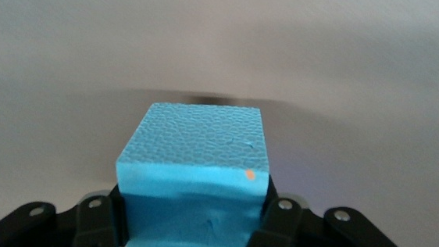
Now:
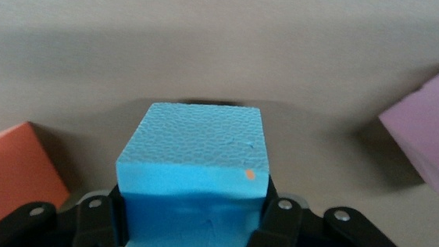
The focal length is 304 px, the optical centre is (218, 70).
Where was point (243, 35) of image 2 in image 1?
[401, 232]
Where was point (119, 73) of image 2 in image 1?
hidden
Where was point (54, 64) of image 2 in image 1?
hidden
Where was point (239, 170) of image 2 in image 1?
moved
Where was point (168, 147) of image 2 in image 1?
moved
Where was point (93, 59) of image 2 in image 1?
hidden
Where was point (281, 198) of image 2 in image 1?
on the gripper
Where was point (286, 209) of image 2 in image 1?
on the gripper
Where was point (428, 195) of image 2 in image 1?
out of view
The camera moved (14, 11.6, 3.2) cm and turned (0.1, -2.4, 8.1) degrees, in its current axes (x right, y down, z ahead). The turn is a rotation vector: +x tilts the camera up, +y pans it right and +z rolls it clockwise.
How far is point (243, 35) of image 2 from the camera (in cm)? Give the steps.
In image 1: (401, 232)
Lens distortion: small
Corrected for the turn = (401, 232) rotated by (-0.1, 2.4, -8.1) degrees = (441, 208)
Shift in x = 441 - 243 = 198 px
Pixels from centre = 441 - 218 = 223 px
Depth = (focal length * move right - pixels from centre * move ahead) / shift = (304 * 14 - 223 * 3.2) / 198 = (4256 - 713.6) / 198 = 3542.4 / 198 = 17.9 cm
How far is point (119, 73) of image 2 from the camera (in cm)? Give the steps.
In image 1: hidden, so can't triangulate
Depth ~ 18.6 cm
